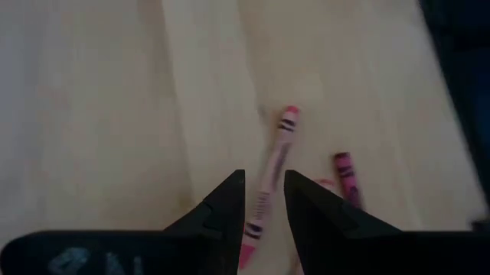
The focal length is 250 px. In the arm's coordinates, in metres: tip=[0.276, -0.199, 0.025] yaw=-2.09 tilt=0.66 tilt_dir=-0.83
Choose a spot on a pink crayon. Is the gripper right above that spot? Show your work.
Pink crayon: at (277, 145)
Spot straight below the gripper: (252, 188)
Offset right in the image ≈ 0.014 m
Offset up in the image ≈ 0.025 m
Image right, in the arm's axes = (cos(yaw), sin(yaw)) = (cos(-2.09), sin(-2.09)) = (-0.496, -0.868)
Image up, in the arm's axes = (-sin(yaw), cos(yaw)) = (0.868, -0.496)
Move = offset right × image right + offset up × image up = 0.014 × (-0.496, -0.868) + 0.025 × (0.868, -0.496) = (0.015, -0.025) m
New position = tip + move = (0.276, -0.199) + (0.015, -0.025) = (0.291, -0.224) m
Distance to move = √(0.015² + (-0.025)²) = 0.029 m
Lined up (within 0.02 m)? 0.029 ≥ 0.02, so no
